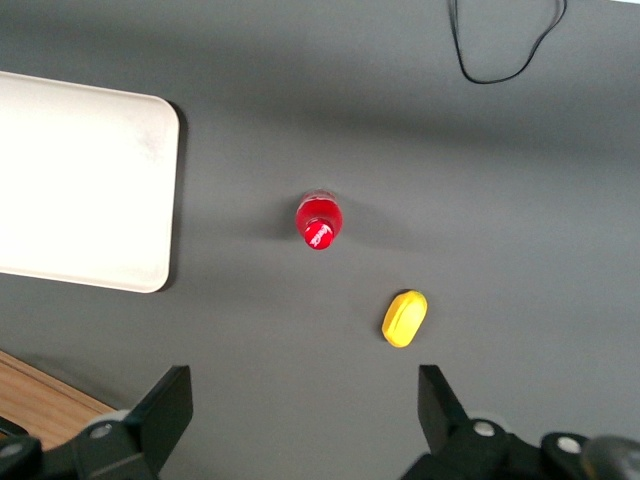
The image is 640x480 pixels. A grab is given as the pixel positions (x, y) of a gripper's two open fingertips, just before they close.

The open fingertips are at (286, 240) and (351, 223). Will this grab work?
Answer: Yes

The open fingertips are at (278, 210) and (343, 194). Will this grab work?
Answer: No

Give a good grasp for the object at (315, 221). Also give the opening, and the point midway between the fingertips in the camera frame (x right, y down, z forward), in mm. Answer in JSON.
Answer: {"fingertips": [[298, 203], [343, 248]], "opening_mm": 62, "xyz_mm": [-3, -13, 373]}

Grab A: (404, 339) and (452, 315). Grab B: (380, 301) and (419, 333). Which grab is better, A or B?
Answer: B

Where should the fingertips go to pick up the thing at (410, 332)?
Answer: [[381, 303], [422, 325]]

